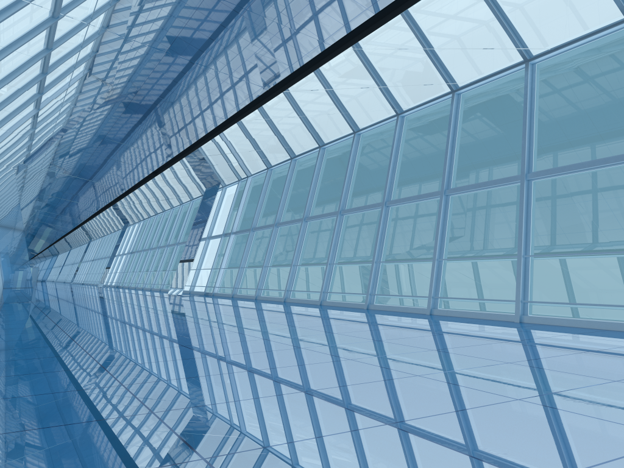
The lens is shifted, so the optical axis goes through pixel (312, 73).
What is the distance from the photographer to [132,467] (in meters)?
2.21

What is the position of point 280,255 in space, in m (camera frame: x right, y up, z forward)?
(-2.26, -12.82, 36.40)

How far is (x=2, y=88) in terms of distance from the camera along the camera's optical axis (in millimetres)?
10410

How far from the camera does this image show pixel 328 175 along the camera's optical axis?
4183 cm

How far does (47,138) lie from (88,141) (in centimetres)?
129

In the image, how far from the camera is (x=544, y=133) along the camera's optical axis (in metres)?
53.3

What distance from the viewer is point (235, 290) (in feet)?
57.8

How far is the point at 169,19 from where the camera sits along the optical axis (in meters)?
6.90

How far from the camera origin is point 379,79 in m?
9.04

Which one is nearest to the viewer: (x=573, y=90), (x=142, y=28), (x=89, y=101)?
(x=142, y=28)

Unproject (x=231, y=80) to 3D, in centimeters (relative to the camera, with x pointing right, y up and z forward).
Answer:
(-130, -12, 837)

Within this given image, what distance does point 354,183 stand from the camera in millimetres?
42335

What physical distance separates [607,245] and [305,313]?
5094 cm

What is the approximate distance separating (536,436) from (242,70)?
6.13 metres

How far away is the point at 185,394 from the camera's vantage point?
11.5ft

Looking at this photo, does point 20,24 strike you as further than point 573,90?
No

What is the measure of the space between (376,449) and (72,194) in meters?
21.1

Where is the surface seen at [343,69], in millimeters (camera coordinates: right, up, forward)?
(491, 62, 7926)

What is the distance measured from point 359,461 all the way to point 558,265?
54.2 m

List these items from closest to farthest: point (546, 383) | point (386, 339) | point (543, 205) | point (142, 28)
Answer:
1. point (546, 383)
2. point (386, 339)
3. point (142, 28)
4. point (543, 205)

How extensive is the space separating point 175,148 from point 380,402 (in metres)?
10.00

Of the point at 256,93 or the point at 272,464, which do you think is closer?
the point at 272,464

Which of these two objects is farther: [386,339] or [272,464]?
[386,339]
